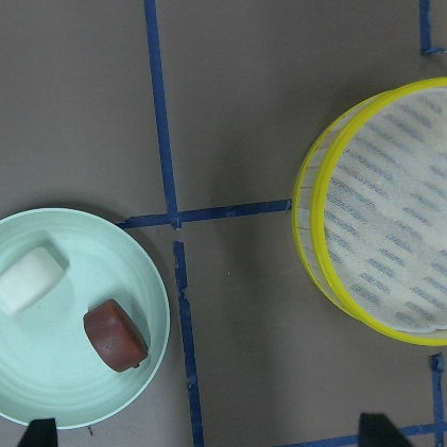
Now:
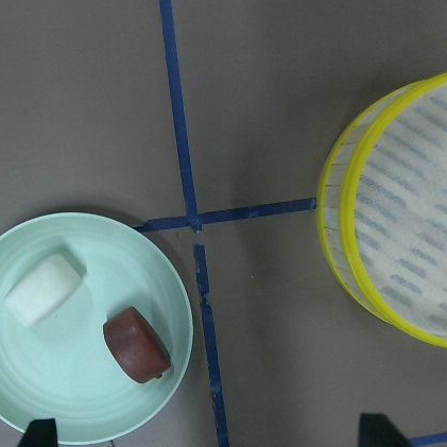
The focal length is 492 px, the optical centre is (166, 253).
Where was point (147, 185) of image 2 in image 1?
[129, 182]
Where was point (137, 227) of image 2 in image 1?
[119, 224]
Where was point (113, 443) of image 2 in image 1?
[89, 429]
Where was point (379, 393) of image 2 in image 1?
[348, 387]
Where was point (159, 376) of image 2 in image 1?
[137, 366]
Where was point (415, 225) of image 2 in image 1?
[384, 227]
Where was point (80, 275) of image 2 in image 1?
[62, 268]
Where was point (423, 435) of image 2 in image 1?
hidden
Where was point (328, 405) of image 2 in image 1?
[299, 397]
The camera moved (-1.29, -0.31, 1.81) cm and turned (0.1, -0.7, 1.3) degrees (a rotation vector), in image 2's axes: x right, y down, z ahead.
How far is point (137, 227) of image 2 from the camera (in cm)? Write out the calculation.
In image 1: (119, 224)
Lens distortion: small
With the camera's turn undone = (119, 224) rotated by (-0.1, 0.7, -1.3) degrees = (124, 226)
Shift in x = 124 − 137 = -13 px
Pixels from centre = 124 − 166 = -42 px
Depth = (focal length × move right − pixels from centre × move ahead) / shift = (492 × (-1.29) − (-42) × 1.81) / (-13) = (-634.68 − (-76.02)) / (-13) = -558.66 / (-13) = 43.0 cm
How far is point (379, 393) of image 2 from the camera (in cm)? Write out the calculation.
In image 1: (348, 387)
Lens distortion: small
With the camera's turn undone = (348, 387) rotated by (-0.1, 0.7, -1.3) degrees = (358, 384)
Shift in x = 358 − 379 = -21 px
Pixels from centre = 358 − 166 = 192 px
Depth = (focal length × move right − pixels from centre × move ahead) / shift = (492 × (-1.29) − 192 × 1.81) / (-21) = (-634.68 − 347.52) / (-21) = -982.2 / (-21) = 46.8 cm
